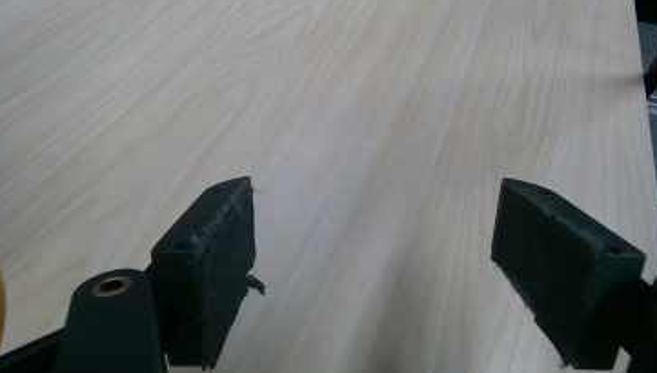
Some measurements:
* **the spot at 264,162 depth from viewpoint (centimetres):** 21.0
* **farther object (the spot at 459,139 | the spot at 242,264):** spot at 459,139
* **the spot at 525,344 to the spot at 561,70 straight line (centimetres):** 18.6
